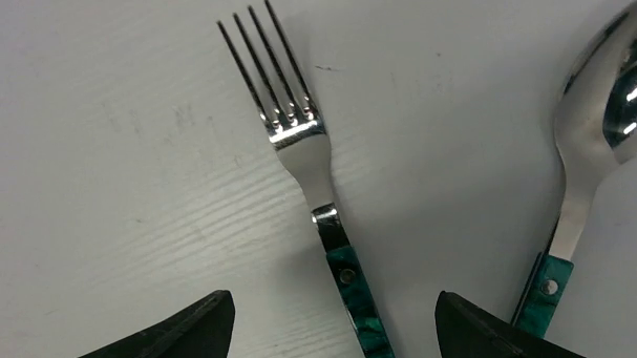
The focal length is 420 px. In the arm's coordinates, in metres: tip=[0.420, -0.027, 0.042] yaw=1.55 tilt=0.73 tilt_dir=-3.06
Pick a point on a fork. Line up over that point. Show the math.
Fork: pixel (292, 122)
Going straight down, the gripper lands at: (339, 282)
Error right in the picture ≈ -0.020 m
Error up in the picture ≈ 0.068 m
Picture right, in the arm's axes = (cos(yaw), sin(yaw)) = (cos(1.55), sin(1.55)) = (0.021, 1.000)
Picture up, in the arm's axes = (-sin(yaw), cos(yaw)) = (-1.000, 0.021)
Move = error right · picture right + error up · picture up = -0.020 · (0.021, 1.000) + 0.068 · (-1.000, 0.021) = (-0.068, -0.019) m
New position = tip + move = (0.420, -0.027) + (-0.068, -0.019) = (0.352, -0.046) m
Length of the move = √((-0.068)² + (-0.019)²) = 0.071 m
Lined up already (within 0.02 m)? 0.071 ≥ 0.02, so no
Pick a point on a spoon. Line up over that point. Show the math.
Spoon: pixel (612, 109)
Going straight down, the gripper lands at: (339, 282)
Error right in the picture ≈ 0.101 m
Error up in the picture ≈ 0.067 m
Picture right, in the arm's axes = (cos(yaw), sin(yaw)) = (cos(1.55), sin(1.55)) = (0.021, 1.000)
Picture up, in the arm's axes = (-sin(yaw), cos(yaw)) = (-1.000, 0.021)
Move = error right · picture right + error up · picture up = 0.101 · (0.021, 1.000) + 0.067 · (-1.000, 0.021) = (-0.065, 0.102) m
New position = tip + move = (0.420, -0.027) + (-0.065, 0.102) = (0.355, 0.075) m
Length of the move = √((-0.065)² + 0.102²) = 0.121 m
Lined up already (within 0.02 m)? 0.121 ≥ 0.02, so no
